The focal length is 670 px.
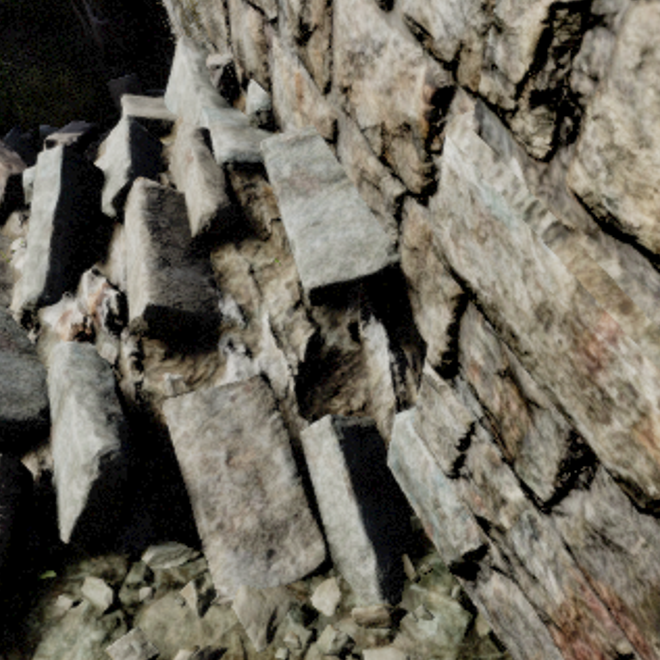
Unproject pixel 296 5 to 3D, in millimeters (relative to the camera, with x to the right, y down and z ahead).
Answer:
(-122, -1120, 2589)

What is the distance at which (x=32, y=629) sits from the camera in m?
1.90

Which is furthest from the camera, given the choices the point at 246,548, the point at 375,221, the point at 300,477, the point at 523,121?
the point at 375,221

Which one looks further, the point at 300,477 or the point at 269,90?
the point at 269,90

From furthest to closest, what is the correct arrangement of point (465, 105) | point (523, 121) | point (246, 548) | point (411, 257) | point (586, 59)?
1. point (411, 257)
2. point (246, 548)
3. point (465, 105)
4. point (523, 121)
5. point (586, 59)

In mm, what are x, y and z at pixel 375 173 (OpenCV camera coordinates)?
(156, -516, 2428)

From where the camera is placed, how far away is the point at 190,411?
2252mm

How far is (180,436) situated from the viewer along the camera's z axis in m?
2.20

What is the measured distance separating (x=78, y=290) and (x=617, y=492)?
2.31 m

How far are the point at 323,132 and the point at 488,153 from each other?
1621 mm

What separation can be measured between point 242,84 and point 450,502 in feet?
8.10

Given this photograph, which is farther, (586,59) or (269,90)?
(269,90)

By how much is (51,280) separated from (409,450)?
171 centimetres

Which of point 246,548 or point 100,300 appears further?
point 100,300

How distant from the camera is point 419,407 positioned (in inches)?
73.5

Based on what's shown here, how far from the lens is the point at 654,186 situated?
0.90 meters

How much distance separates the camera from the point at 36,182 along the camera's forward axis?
118 inches

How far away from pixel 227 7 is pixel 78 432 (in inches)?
85.3

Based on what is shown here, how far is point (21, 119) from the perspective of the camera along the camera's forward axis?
16.4 feet

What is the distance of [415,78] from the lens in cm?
200

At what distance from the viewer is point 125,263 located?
9.31 feet

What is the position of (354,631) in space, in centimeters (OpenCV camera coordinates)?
(8, 91, 189)

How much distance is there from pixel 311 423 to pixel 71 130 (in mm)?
2650
